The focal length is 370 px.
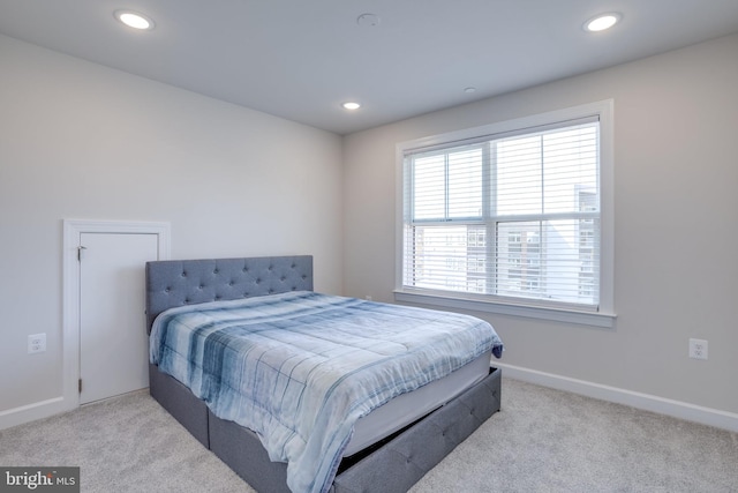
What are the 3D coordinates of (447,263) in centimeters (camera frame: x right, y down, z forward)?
(76, 17, 354)

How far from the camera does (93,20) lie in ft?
6.84

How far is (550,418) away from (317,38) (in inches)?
112

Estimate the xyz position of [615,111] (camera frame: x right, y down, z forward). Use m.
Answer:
(1.75, -0.96, 2.62)

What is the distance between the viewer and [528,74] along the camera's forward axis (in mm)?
2766

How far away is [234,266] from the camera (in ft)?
10.5

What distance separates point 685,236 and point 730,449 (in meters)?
1.24

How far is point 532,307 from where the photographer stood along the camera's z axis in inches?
118

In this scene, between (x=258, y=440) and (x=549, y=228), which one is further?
(x=549, y=228)

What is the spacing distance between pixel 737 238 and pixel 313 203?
3.42m

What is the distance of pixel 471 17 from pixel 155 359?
117 inches

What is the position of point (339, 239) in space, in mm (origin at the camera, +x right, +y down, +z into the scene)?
(-350, -82, 4375)

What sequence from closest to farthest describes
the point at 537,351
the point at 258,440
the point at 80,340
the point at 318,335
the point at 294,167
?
1. the point at 258,440
2. the point at 318,335
3. the point at 80,340
4. the point at 537,351
5. the point at 294,167

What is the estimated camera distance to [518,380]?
309cm

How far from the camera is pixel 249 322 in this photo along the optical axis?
2.36 m

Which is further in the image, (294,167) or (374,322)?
(294,167)

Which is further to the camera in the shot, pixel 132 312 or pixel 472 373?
pixel 132 312

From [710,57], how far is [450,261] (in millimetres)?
2260

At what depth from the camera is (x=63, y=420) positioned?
2.34 meters

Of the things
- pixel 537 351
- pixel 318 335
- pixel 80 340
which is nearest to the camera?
pixel 318 335

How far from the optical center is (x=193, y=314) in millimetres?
2553

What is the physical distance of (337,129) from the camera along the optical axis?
164 inches

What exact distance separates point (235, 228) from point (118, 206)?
932 mm
